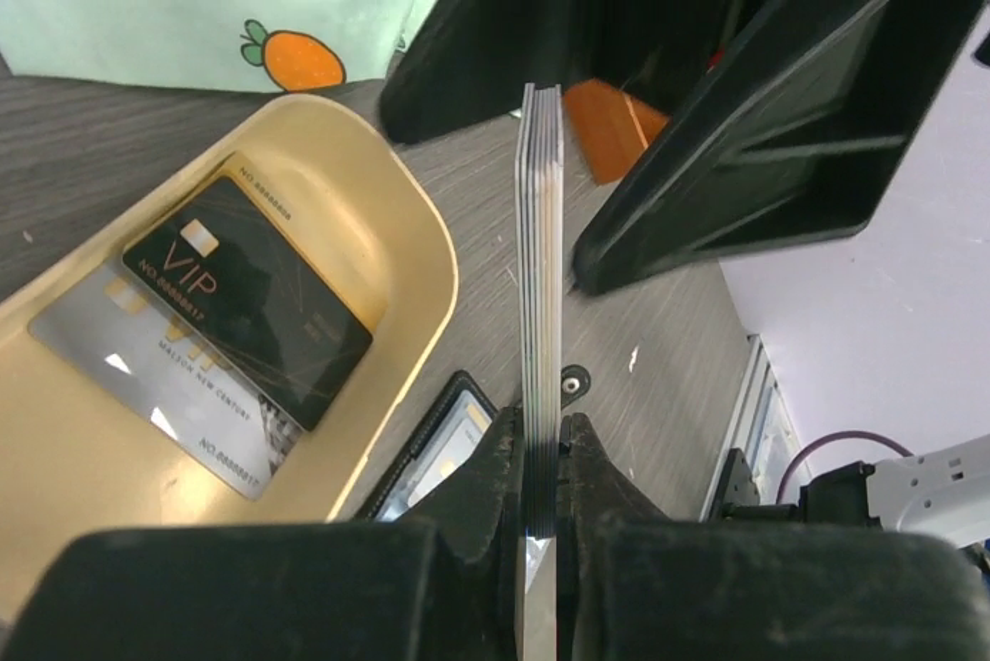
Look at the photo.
Query: In three-dimensional space, how far apart are the grey-white credit card near <104, 327> and the tan tray near <62, 467>?
Result: 4.2 centimeters.
Query: Do you know how wide the grey-white credit card near <104, 327> is?
Result: 3.1 centimeters.
Query: How long is the grey-white credit card near <104, 327>, as best you can tell?
Result: 8.4 centimeters.
